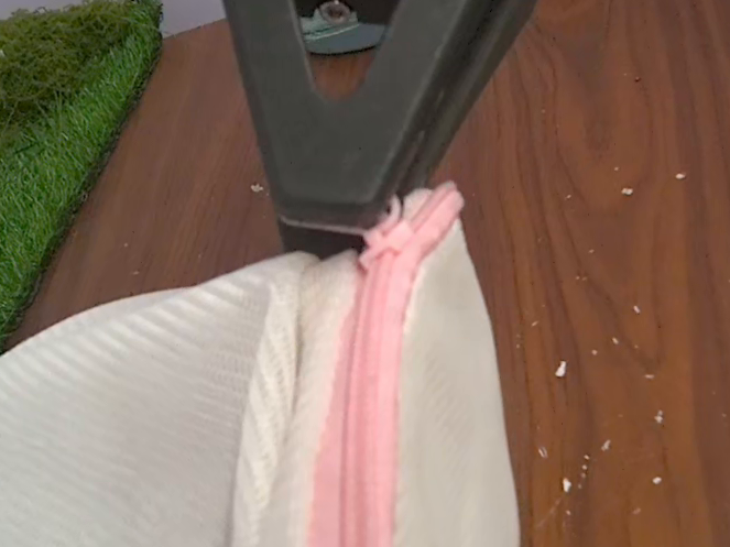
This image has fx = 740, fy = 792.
Checking: how far is the pink zipper at pixel <352, 518> from my camera right now? Answer in a sentence.
It's about 3.0 inches away.
How far does the pink zipper at pixel <352, 518> sit from the spot at pixel <719, 522>? Tell me briefly.
Looks like 8.7 inches.
For this image, determine the depth of the spot at pixel <719, 522>. Tell me briefly.
About 9.8 inches from the camera.
How far does the spot at pixel <422, 62> lie from the point of view of this shot? Tell me briefly.
About 3.8 inches.
the depth at the spot at pixel <283, 370>? Tell me briefly.
Maybe 3.5 inches.
